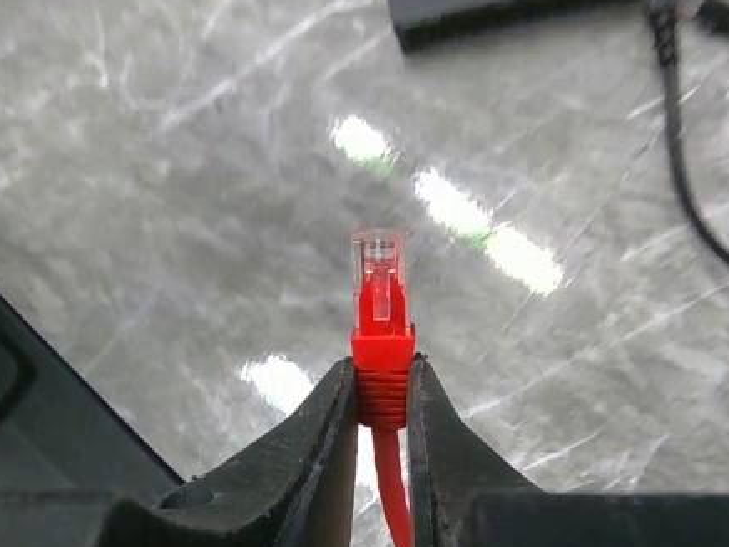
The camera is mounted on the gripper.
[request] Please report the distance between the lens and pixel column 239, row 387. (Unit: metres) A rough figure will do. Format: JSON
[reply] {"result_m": 0.30}
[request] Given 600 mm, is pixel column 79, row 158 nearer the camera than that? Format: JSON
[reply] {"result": true}
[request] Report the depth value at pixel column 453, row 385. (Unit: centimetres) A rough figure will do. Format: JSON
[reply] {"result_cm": 28}
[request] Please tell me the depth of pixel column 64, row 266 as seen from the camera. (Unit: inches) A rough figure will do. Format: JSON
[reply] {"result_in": 13}
